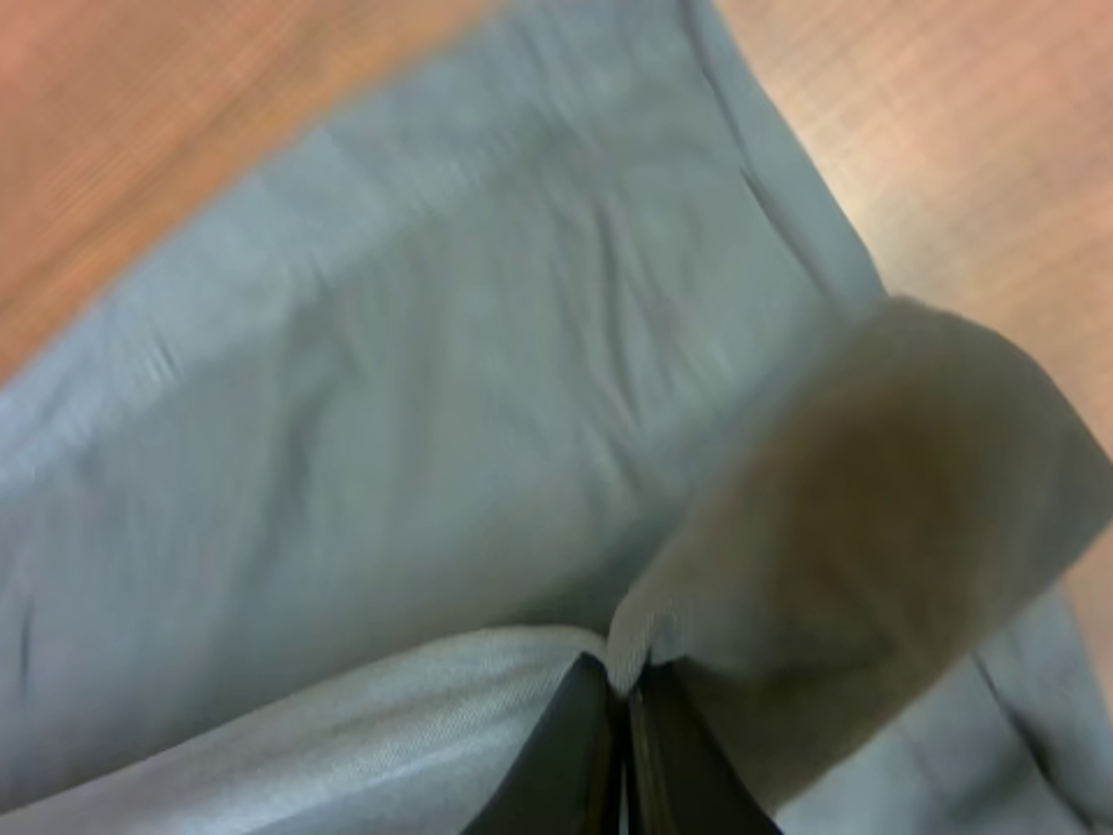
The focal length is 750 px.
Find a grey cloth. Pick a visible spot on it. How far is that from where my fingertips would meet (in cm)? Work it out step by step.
Where the fingertips would meet: pixel (620, 691), depth ~ 9.5 cm
Grey cloth: pixel (358, 448), depth ~ 30.1 cm
Ahead = object depth - fingertip depth = 30.1 - 9.5 = 20.6 cm
Right of the fingertips ~ -10.5 cm
Down from the fingertips ~ -2.1 cm
Straight-line distance = sqrt(ahead**2 + right**2 + down**2) = sqrt(20.6**2 + (-10.5)**2 + (-2.1)**2) = 23.2 cm
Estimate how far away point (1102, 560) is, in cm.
23.7
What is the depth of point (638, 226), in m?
0.269
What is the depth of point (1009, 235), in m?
0.239
